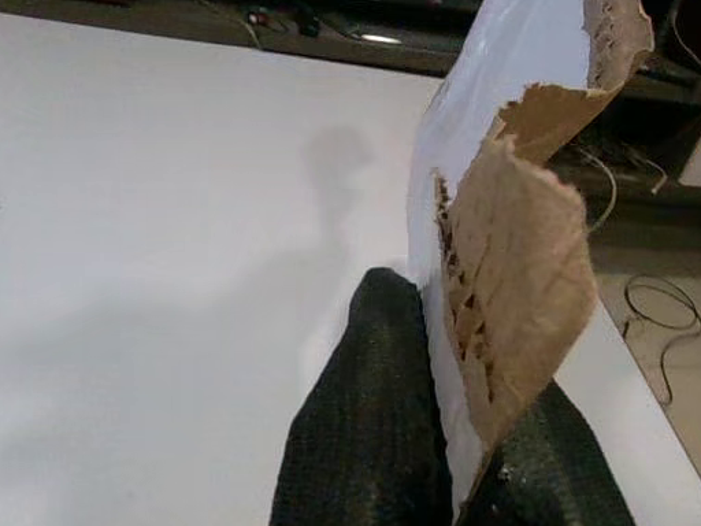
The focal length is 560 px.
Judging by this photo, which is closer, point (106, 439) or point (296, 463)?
point (296, 463)

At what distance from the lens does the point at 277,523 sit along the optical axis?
0.197ft

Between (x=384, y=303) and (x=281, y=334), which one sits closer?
(x=384, y=303)

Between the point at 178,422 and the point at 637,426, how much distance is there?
0.621 ft

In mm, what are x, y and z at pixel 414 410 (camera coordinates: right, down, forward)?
(7, 17, 63)

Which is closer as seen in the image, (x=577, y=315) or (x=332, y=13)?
(x=577, y=315)

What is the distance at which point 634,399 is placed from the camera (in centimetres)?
24.8

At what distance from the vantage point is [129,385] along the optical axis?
0.208 meters

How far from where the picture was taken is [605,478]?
62mm

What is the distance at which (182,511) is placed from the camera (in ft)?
0.563

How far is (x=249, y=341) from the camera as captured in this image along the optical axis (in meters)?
0.232

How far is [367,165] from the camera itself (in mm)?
377

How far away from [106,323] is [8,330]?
35mm

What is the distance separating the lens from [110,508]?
0.171 m

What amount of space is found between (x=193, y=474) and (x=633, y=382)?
20.0 cm

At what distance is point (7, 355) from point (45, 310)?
0.025 m

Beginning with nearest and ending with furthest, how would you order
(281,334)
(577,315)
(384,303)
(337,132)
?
(577,315) → (384,303) → (281,334) → (337,132)

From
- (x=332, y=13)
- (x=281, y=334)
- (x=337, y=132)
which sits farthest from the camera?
(x=332, y=13)

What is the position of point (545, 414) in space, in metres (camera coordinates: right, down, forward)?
(0.023, 0.018, 0.064)

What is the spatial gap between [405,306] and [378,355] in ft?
0.039

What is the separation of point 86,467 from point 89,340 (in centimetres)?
5.9

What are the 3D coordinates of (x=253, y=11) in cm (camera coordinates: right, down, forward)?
(-18.8, -49.3, 108.1)

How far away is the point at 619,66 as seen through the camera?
66mm
